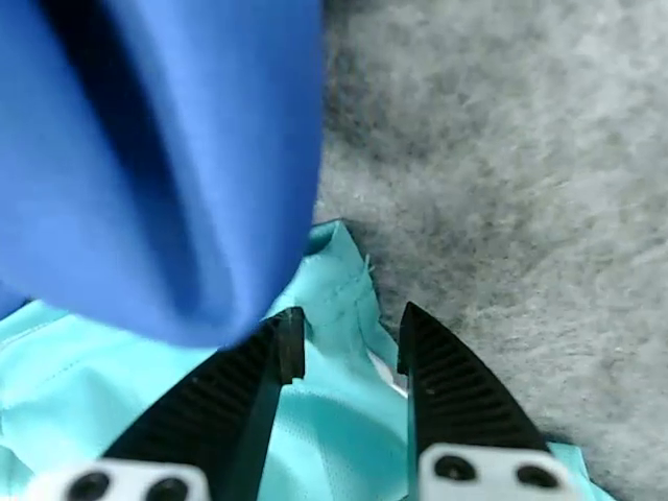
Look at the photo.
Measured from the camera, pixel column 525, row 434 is 8.2 cm away.
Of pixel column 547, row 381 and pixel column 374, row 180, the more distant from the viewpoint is pixel column 547, row 381.
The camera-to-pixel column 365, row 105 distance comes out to 10.2 cm.
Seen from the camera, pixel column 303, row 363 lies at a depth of 12.5 cm.
